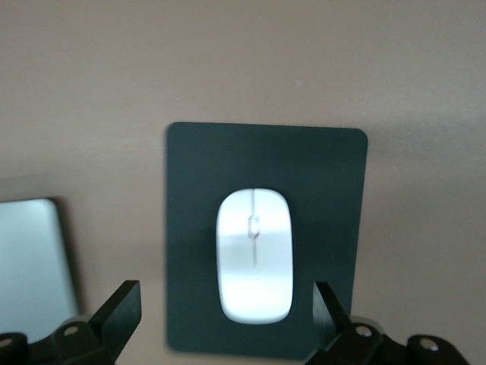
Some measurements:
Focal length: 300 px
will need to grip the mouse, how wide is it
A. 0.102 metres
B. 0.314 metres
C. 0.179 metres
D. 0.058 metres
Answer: D.
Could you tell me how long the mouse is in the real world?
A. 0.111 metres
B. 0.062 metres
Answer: A.
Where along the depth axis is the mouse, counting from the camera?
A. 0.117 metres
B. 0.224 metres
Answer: B.
